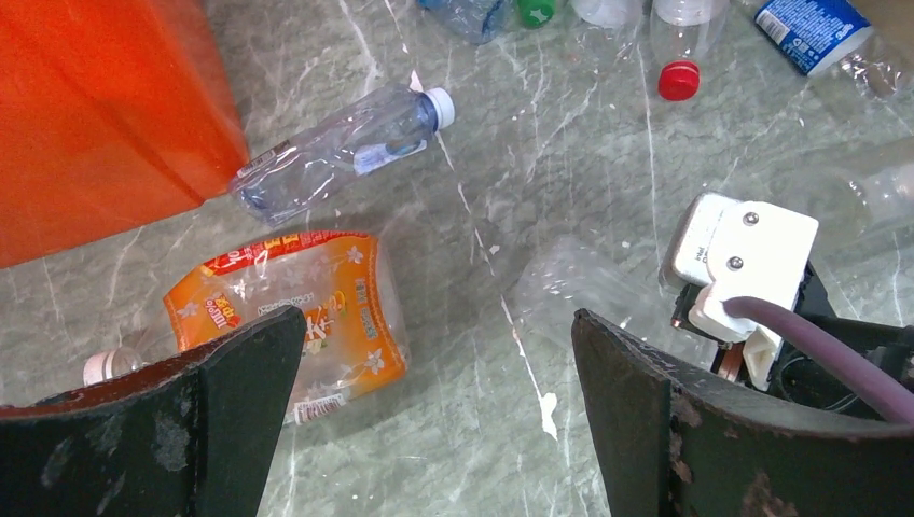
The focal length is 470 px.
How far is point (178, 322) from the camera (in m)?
0.29
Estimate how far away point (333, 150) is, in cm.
33.4
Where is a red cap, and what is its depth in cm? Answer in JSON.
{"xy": [680, 75], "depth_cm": 38.7}
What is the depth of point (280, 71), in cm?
39.7
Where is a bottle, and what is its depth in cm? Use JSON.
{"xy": [378, 129], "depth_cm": 34.2}
